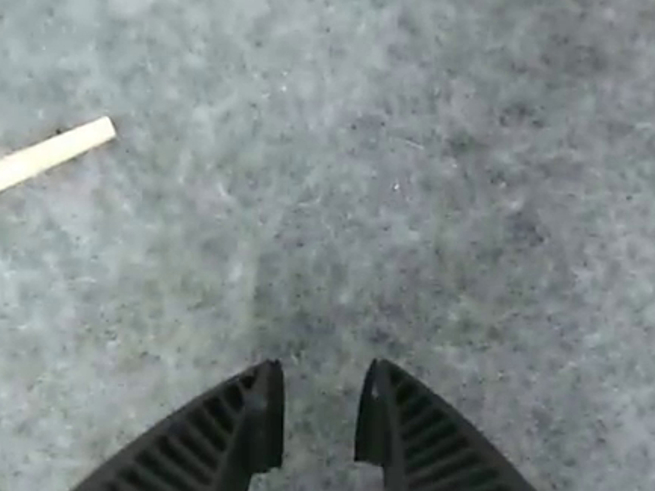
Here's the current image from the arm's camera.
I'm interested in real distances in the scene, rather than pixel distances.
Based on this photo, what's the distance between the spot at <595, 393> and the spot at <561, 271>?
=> 2.6 centimetres or so.
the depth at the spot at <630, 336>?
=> Roughly 14.0 centimetres.
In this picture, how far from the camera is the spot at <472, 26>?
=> The depth is 14.8 centimetres.
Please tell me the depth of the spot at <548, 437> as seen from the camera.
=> 13.7 centimetres, roughly.
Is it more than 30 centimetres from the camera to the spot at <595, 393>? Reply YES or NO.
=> NO
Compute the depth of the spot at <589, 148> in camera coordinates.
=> 14.5 centimetres.
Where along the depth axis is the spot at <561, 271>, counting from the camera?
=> It's roughly 14.2 centimetres from the lens.
